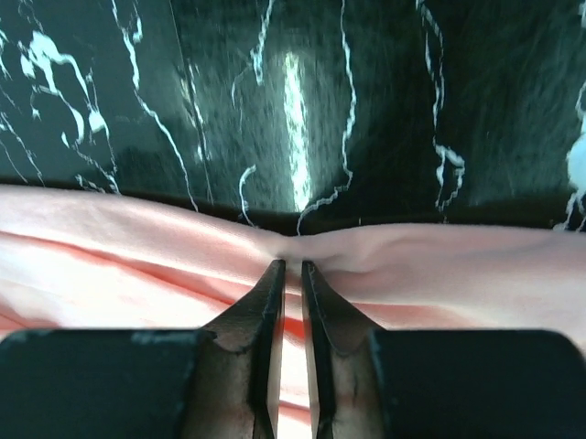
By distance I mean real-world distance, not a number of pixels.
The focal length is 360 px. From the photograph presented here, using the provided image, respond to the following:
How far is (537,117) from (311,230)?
0.266ft

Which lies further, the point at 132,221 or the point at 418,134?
the point at 132,221

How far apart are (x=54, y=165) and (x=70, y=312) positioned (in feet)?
0.345

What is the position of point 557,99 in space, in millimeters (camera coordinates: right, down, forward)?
(68, -33, 93)

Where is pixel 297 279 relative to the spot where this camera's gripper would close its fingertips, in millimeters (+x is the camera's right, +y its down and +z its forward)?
(2, 3, -5)

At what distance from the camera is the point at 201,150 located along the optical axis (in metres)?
0.138

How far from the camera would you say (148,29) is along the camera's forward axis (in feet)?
0.390

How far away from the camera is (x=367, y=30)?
0.099 metres

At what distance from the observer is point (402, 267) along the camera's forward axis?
129 millimetres

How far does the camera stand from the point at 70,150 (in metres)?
0.162

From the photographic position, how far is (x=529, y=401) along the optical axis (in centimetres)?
3.0

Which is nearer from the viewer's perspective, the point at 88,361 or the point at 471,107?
the point at 88,361

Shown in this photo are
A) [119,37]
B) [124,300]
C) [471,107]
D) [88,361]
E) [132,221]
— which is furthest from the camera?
[124,300]

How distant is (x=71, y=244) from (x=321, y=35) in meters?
0.155

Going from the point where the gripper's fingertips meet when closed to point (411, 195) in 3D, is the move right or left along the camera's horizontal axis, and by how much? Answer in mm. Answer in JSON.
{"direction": "right", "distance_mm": 40}

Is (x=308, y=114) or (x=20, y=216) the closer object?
(x=308, y=114)

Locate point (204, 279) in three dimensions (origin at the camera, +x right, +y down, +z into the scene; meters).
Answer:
(-0.041, 0.025, 0.161)

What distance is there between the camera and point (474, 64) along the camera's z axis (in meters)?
0.095

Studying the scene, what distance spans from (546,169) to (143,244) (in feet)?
0.502

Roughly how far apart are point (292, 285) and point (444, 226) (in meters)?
0.063

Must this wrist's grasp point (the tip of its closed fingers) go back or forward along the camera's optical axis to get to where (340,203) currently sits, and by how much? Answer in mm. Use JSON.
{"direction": "back", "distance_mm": 18}

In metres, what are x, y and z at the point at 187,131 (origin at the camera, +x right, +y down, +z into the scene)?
(-0.042, -0.035, 0.136)

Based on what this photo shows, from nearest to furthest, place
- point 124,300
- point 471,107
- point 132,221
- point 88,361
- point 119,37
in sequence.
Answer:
point 88,361 → point 471,107 → point 119,37 → point 132,221 → point 124,300

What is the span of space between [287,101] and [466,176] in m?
0.061

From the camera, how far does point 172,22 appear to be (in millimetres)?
115

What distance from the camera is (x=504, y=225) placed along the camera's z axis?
11.5 cm

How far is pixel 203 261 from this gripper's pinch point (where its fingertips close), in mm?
38
